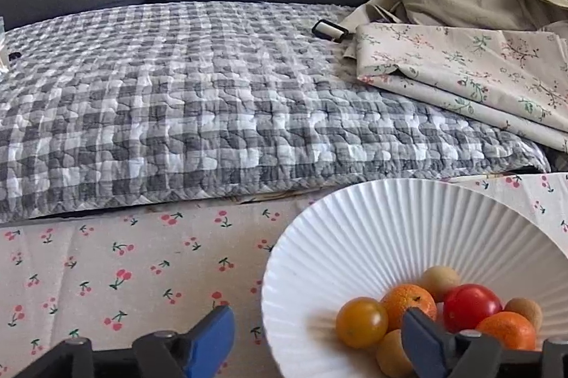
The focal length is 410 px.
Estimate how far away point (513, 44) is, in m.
0.48
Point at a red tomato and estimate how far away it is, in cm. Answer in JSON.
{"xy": [470, 303], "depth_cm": 23.0}
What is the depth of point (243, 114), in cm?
33.9
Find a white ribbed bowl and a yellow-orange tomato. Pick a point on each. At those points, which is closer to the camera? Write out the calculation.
White ribbed bowl: pixel (370, 237), depth: about 27.8 cm
Yellow-orange tomato: pixel (361, 320), depth: about 21.4 cm
Depths: 21.4 < 27.8
Closer: yellow-orange tomato
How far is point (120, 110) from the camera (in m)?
0.32
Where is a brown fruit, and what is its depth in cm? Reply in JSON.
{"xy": [391, 357], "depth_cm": 20.4}
